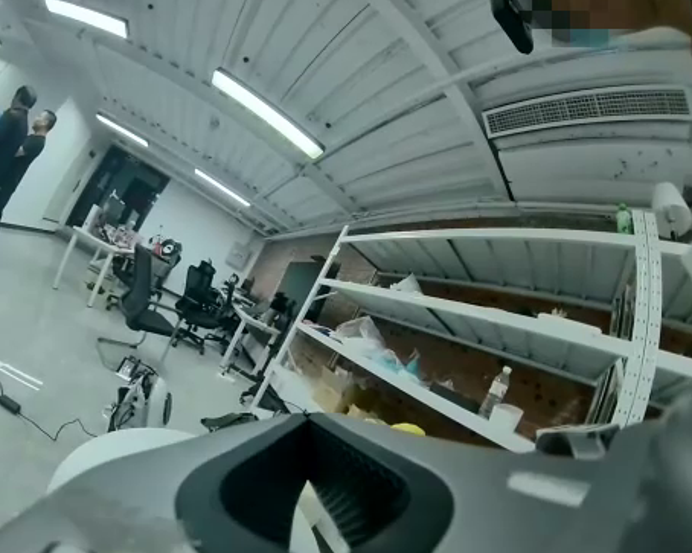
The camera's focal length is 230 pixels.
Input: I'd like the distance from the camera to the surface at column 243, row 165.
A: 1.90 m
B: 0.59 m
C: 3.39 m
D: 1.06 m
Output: C
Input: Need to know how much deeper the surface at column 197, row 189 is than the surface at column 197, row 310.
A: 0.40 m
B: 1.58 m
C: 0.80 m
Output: B
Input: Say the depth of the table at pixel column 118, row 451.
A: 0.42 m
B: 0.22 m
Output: B
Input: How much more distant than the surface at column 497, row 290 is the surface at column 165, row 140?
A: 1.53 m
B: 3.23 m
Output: A
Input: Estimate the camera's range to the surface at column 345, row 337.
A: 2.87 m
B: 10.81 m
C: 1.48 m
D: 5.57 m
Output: C
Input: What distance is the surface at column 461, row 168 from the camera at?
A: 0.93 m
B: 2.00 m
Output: B
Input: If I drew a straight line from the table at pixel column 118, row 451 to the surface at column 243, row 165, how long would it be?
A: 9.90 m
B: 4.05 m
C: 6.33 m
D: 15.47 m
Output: B
